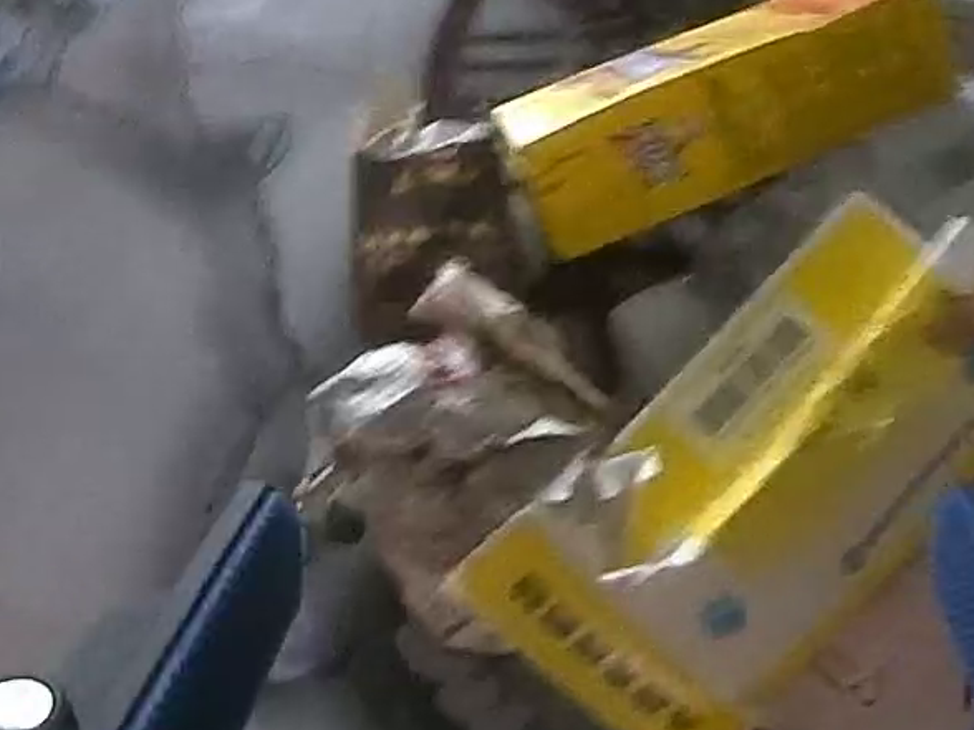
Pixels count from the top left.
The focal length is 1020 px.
Of the torn yellow carton at (x=679, y=581) and the yellow box at (x=615, y=149), which has the smaller depth?
a) the yellow box
b) the torn yellow carton
Answer: b) the torn yellow carton
From this photo, how wide is the yellow box at (x=615, y=149)?
a) 4.0 inches
b) 1.9 inches
Answer: b) 1.9 inches
